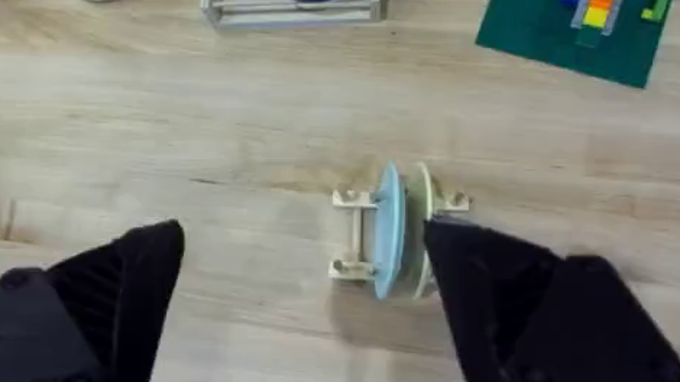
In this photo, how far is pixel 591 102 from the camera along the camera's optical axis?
0.521 metres

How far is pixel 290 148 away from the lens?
539 millimetres

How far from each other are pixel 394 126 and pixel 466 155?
0.247ft

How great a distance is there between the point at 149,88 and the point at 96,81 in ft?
0.216

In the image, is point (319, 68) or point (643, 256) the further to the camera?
point (319, 68)

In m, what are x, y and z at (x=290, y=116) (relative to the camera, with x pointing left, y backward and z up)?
(0.052, -0.546, 0.077)

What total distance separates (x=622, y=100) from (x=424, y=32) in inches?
7.78

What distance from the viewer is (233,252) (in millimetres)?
522

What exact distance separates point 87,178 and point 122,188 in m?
0.043

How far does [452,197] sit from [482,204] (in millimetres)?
31

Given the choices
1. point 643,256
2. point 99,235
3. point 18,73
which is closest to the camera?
point 643,256

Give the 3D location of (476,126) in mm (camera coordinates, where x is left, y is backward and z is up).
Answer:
(-132, -526, 63)

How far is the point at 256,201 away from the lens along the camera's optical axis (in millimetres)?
531

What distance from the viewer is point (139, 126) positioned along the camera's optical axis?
1.836 ft

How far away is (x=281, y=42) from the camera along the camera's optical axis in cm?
56.5

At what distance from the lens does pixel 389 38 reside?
554 millimetres

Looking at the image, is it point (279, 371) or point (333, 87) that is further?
point (333, 87)

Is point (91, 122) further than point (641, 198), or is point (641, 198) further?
point (91, 122)

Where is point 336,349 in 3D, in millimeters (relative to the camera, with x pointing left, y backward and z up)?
(4, -495, -148)

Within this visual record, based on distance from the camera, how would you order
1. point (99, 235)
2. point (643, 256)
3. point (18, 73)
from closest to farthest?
point (643, 256), point (99, 235), point (18, 73)

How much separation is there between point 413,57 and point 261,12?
0.556ft

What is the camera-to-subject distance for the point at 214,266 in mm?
521

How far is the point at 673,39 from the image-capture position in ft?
1.729
